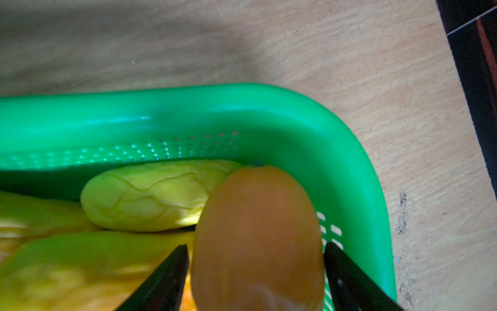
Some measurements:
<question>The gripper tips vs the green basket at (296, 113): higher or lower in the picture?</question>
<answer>Lower.</answer>
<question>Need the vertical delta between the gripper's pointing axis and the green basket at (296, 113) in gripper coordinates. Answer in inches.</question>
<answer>Up 2.6 inches.</answer>
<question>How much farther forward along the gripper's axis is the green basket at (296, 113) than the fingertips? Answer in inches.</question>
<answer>Around 0.8 inches.</answer>
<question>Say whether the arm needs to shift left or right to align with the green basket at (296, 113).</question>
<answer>Right.</answer>
